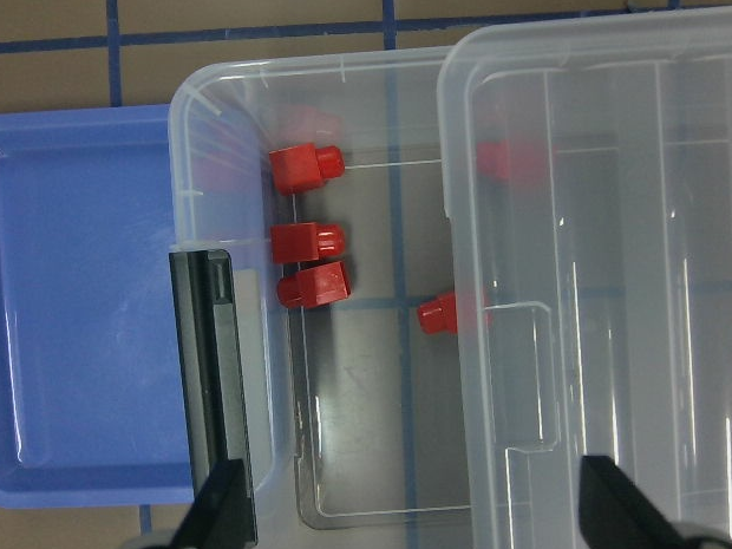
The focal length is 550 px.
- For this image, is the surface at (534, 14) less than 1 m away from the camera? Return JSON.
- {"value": true}
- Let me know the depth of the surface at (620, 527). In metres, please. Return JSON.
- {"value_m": 0.121}
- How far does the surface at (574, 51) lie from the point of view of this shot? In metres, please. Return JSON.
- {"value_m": 0.291}
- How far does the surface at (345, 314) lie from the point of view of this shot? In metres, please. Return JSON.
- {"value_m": 0.475}
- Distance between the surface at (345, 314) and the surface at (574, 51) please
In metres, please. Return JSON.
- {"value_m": 0.272}
